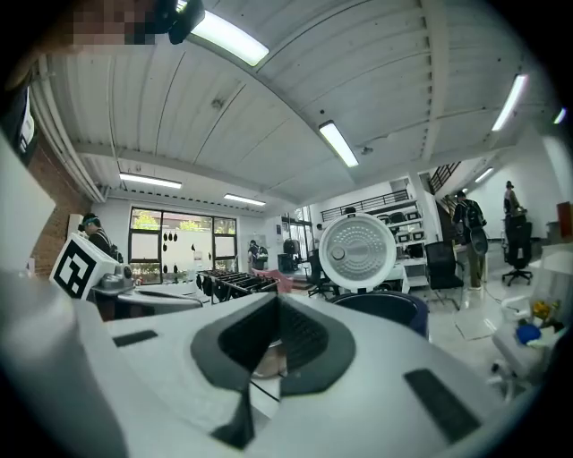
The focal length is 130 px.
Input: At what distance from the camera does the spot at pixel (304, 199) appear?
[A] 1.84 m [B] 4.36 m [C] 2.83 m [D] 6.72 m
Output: B
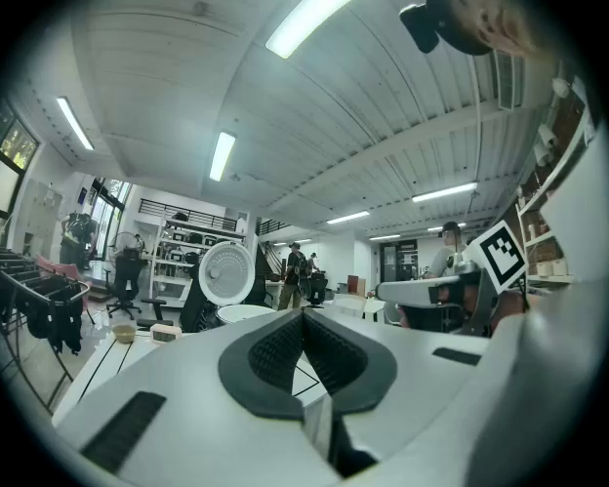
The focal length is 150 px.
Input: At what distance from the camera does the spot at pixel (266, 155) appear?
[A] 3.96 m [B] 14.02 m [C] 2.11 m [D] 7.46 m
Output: C
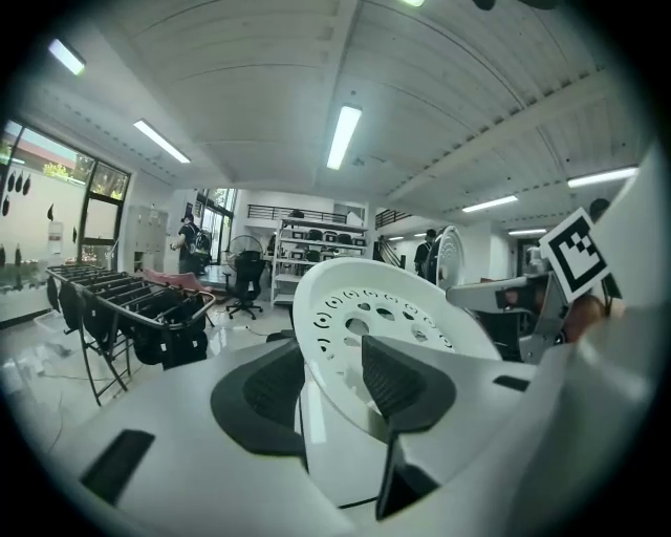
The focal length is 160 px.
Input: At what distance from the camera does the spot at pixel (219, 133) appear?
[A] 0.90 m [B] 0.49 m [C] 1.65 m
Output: C
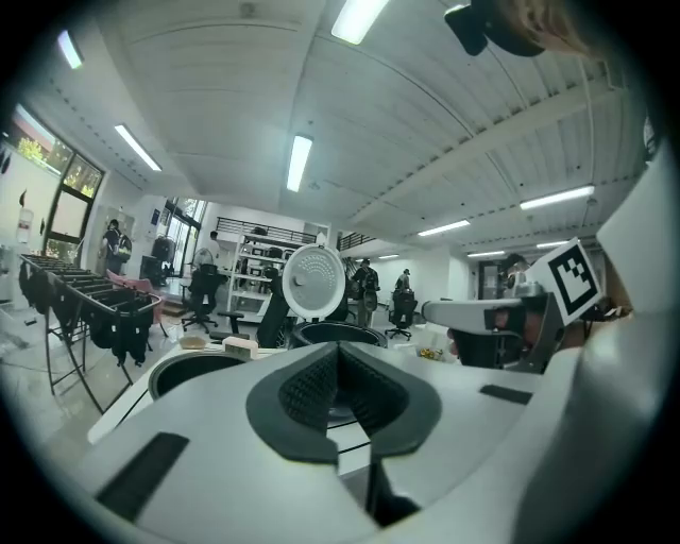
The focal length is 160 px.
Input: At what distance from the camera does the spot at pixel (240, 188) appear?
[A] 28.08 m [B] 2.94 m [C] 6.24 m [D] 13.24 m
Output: B
